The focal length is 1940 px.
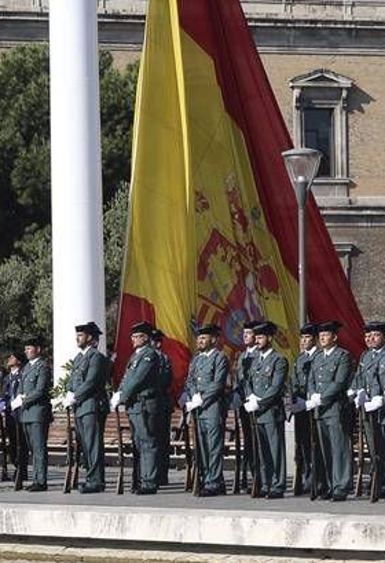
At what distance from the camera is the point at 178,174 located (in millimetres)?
20618

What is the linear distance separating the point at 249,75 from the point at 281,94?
117 ft

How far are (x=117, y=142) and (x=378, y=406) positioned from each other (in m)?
34.5

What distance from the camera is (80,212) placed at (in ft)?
65.6

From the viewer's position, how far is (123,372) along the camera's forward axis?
18.9m

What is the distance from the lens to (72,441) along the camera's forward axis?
17.6 meters

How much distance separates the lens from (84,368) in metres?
17.2

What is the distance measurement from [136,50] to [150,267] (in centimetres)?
3587

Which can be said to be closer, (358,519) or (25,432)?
(358,519)

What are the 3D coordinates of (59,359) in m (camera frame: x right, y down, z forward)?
(-1.33, 0.78, 19.44)

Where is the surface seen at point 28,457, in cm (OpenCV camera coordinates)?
(-170, 181, 1996)

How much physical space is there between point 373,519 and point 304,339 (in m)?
4.29

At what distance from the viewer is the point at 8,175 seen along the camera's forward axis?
49.9m

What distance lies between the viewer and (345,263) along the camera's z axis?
56996 millimetres

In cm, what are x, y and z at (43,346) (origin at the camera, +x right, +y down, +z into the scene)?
(-141, 61, 1831)

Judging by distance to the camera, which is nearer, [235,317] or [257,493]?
[257,493]

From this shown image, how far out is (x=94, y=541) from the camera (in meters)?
14.0

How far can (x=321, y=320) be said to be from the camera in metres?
21.8

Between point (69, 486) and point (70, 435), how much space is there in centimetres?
46

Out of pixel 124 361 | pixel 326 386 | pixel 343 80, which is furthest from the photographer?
pixel 343 80

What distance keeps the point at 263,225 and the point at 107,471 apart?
3.20 meters

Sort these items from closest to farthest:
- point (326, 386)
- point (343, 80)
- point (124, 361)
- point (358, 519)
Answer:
point (358, 519) < point (326, 386) < point (124, 361) < point (343, 80)

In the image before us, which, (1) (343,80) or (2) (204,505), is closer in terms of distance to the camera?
(2) (204,505)
